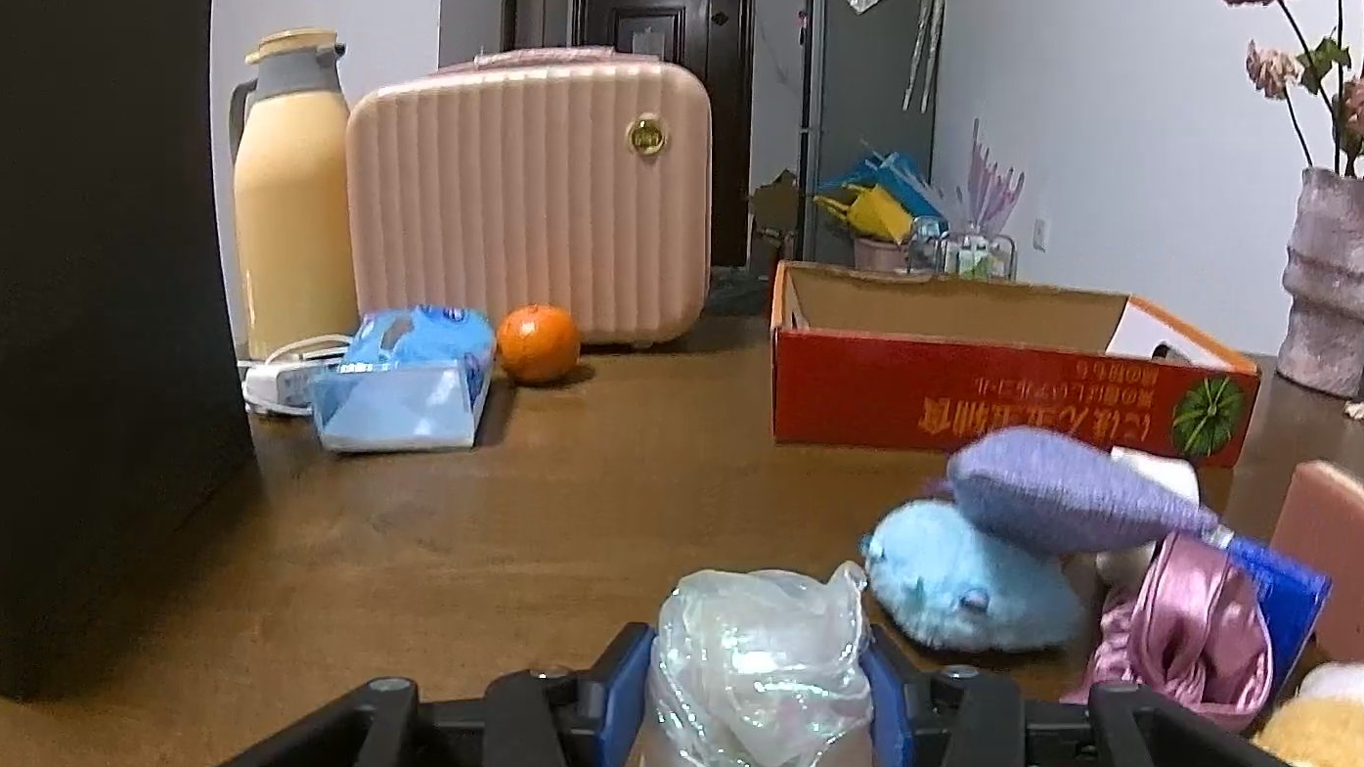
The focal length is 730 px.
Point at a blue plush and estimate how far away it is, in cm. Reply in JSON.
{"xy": [967, 591], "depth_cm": 24.5}
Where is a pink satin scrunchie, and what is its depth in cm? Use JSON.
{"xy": [1192, 640], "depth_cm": 18.7}
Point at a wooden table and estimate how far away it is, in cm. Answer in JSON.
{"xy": [468, 552], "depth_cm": 31.8}
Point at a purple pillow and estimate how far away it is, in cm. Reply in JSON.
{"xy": [1065, 493], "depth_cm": 21.8}
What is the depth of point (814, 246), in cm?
309.7
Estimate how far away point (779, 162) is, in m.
4.580
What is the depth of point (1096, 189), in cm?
156.9
